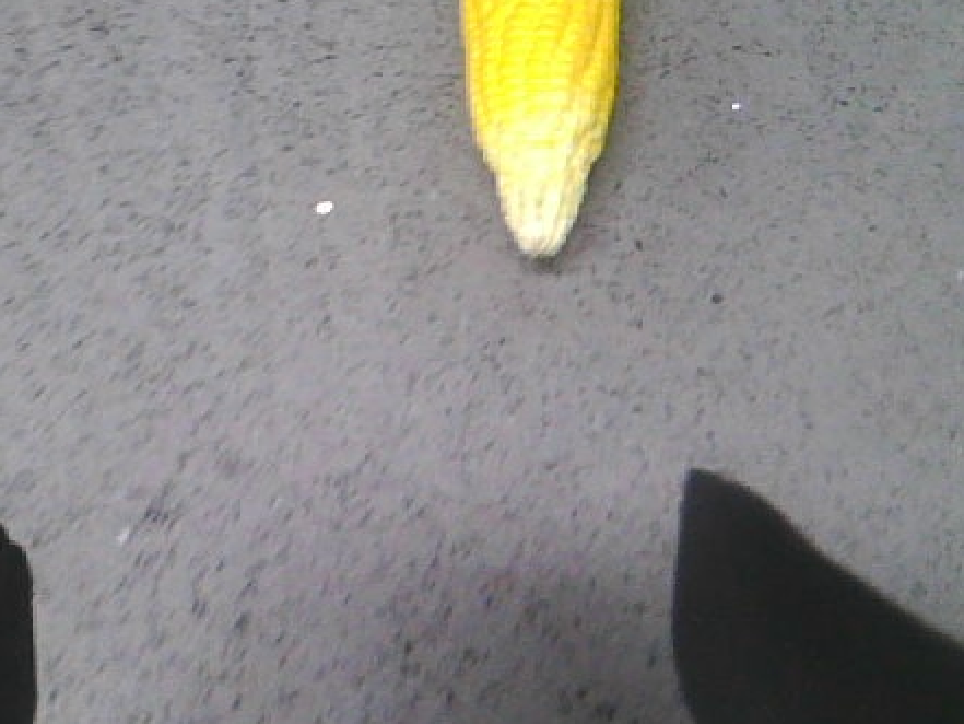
How far left or right, up or down, and forward or back must the fingertips move to reach the corn at <541, 7>? 52 millimetres right, 41 millimetres up and 216 millimetres forward from the fingertips.
